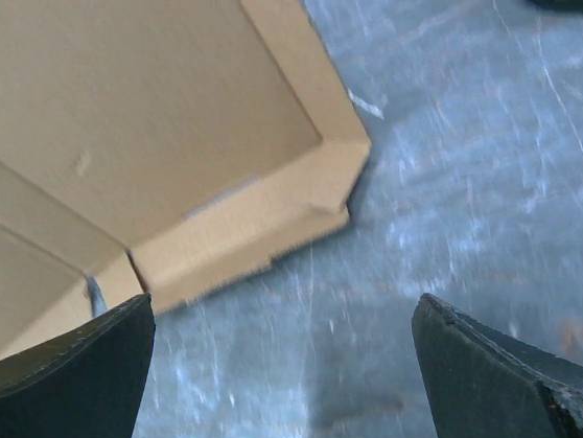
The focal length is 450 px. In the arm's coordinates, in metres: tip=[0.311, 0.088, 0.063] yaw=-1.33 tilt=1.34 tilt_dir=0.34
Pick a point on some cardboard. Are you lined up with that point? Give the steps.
Cardboard: pixel (82, 135)
Going straight down, the gripper lands at: (334, 340)
Gap right in the picture ~ -0.091 m
Gap up in the picture ~ 0.083 m
Picture right, in the arm's axes = (cos(yaw), sin(yaw)) = (cos(-1.33), sin(-1.33)) = (0.238, -0.971)
Picture up, in the arm's axes = (-sin(yaw), cos(yaw)) = (0.971, 0.238)
Move = gap right * picture right + gap up * picture up = -0.091 * (0.238, -0.971) + 0.083 * (0.971, 0.238) = (0.059, 0.108) m
Target = tip + move = (0.311, 0.088) + (0.059, 0.108) = (0.370, 0.196) m
Length of the move = sqrt(0.059**2 + 0.108**2) = 0.123 m
Lined up (within 0.02 m)? 0.123 >= 0.02, so no
